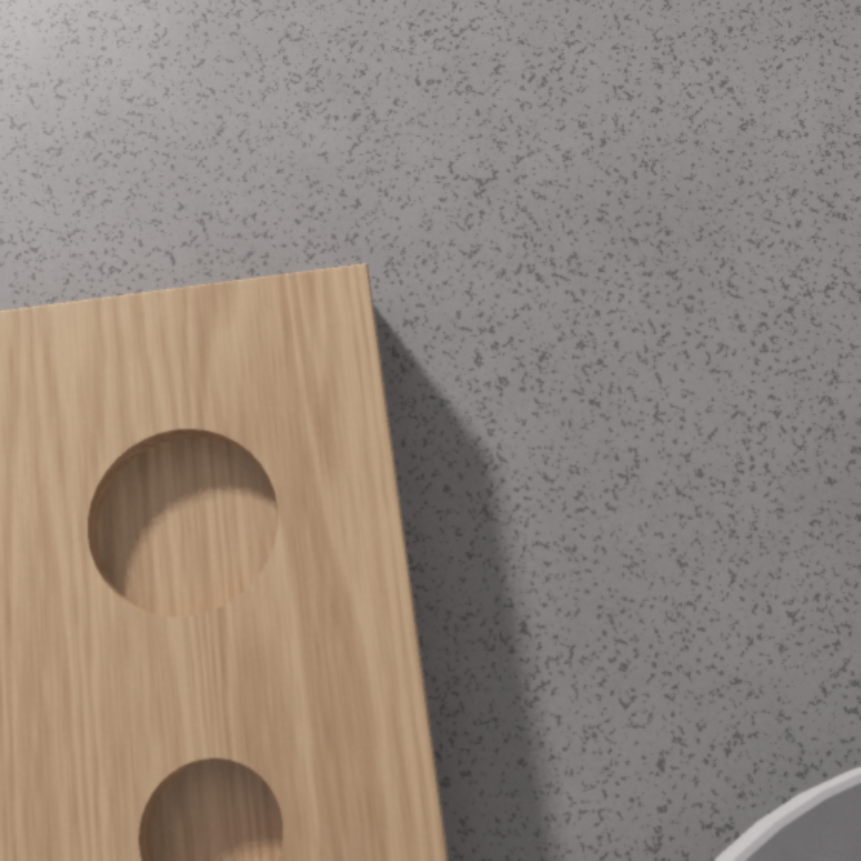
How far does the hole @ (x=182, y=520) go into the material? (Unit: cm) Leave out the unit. 0.7
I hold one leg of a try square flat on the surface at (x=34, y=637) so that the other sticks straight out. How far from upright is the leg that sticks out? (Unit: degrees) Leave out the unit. 0
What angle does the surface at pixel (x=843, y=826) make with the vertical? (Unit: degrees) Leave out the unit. 43
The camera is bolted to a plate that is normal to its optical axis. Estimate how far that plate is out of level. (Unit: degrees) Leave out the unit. 15
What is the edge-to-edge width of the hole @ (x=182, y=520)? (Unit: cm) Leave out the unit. 4.2
